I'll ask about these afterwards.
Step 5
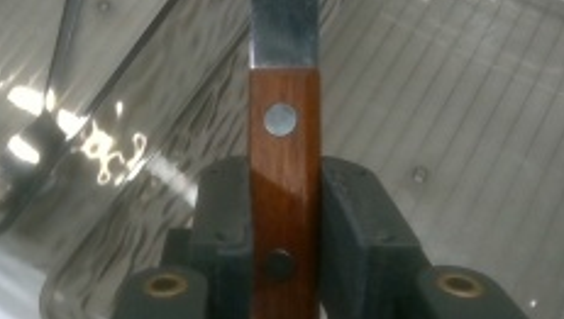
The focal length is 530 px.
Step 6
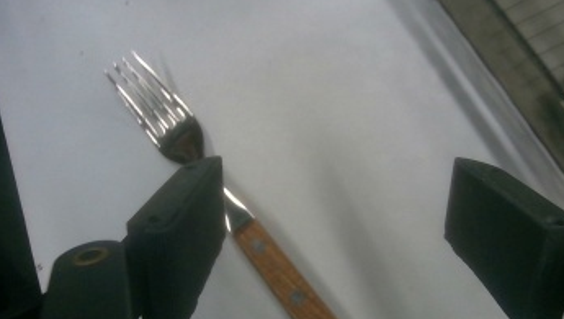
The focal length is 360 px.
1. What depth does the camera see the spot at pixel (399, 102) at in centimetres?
17.8
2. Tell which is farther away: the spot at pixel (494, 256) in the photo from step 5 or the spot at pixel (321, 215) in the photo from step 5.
spot at pixel (494, 256) in the photo from step 5
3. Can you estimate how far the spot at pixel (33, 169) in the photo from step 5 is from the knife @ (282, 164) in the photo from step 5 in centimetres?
19.5
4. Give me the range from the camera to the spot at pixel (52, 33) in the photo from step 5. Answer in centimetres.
27.1
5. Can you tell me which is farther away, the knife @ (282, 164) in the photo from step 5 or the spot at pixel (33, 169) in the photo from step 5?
spot at pixel (33, 169) in the photo from step 5
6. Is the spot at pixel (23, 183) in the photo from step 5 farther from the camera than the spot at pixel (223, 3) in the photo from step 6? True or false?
true
